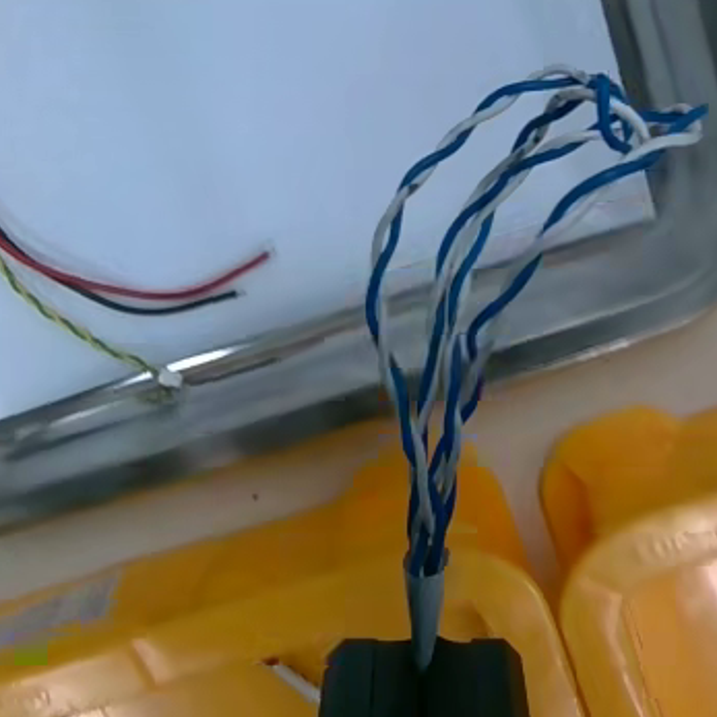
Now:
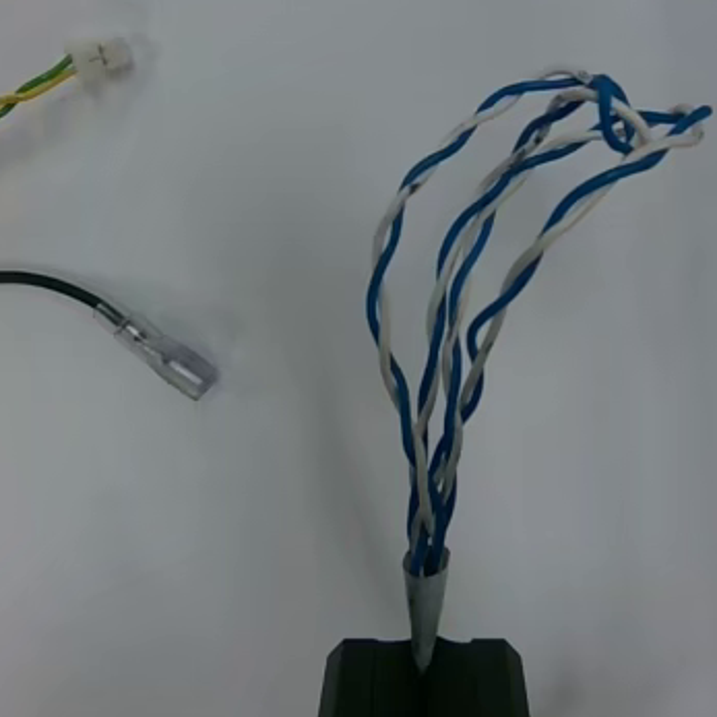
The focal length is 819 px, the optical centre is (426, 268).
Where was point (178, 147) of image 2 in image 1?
out of view
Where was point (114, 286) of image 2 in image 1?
out of view
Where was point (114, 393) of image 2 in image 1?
out of view
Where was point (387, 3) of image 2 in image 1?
out of view
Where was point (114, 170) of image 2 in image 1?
out of view
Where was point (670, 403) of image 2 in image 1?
out of view
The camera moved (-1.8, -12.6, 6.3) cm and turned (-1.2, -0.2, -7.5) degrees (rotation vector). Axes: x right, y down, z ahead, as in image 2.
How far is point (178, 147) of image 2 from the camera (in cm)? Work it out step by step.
In image 1: out of view, so can't triangulate
Depth by eye ≈ 12.7 cm
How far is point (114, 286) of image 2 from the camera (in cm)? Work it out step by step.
In image 1: out of view, so can't triangulate
Depth by eye ≈ 13.4 cm
